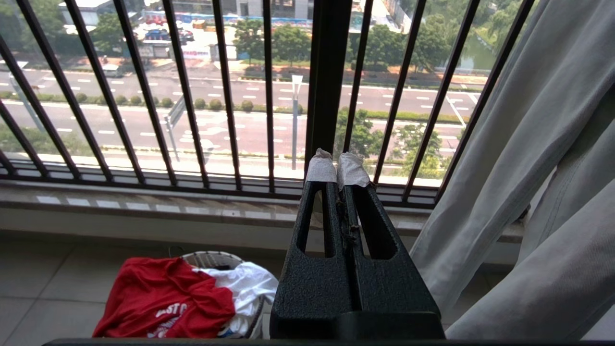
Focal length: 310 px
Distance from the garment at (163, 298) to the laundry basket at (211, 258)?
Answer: 7.2 inches
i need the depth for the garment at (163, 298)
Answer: 34.0 inches
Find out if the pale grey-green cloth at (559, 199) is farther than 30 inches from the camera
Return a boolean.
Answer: false
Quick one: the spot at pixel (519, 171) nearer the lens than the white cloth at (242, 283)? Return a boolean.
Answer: true
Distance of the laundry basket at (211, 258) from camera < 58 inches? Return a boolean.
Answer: true
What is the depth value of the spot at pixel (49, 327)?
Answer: 44.9 inches
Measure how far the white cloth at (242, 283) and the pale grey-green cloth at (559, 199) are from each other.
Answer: 30.3 inches
